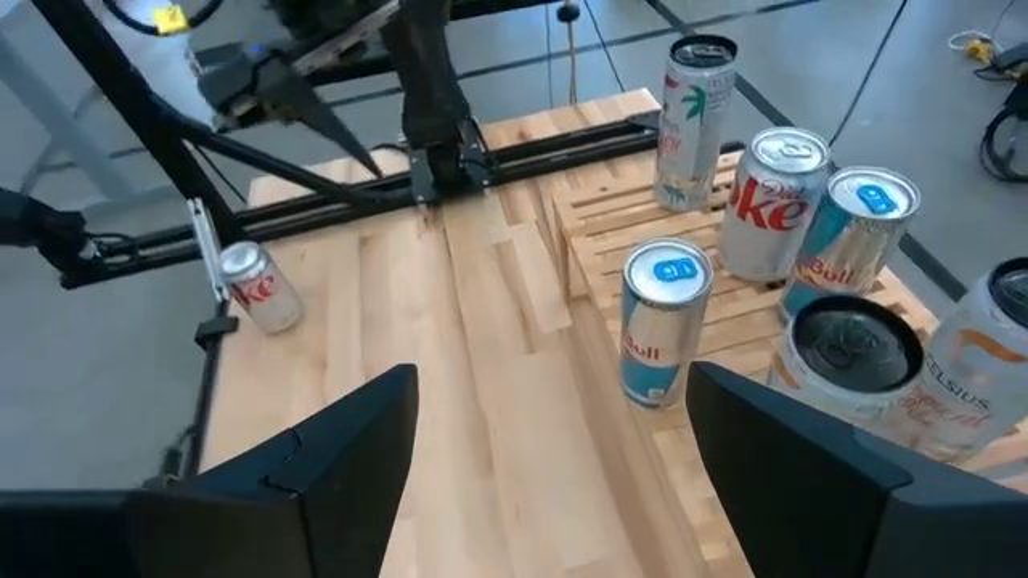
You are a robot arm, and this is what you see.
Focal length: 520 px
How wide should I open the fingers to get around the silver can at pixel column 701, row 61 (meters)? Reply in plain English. The silver can at pixel column 701, row 61 is approximately 0.053 m in width.
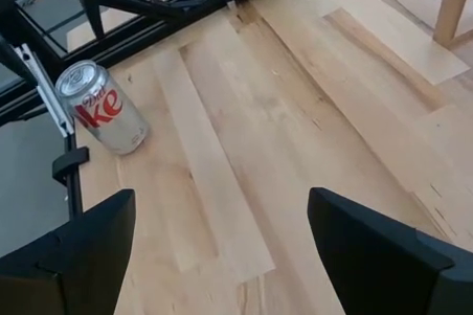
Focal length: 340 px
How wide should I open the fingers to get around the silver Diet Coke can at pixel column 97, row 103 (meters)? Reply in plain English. The silver Diet Coke can at pixel column 97, row 103 is approximately 0.060 m in width.
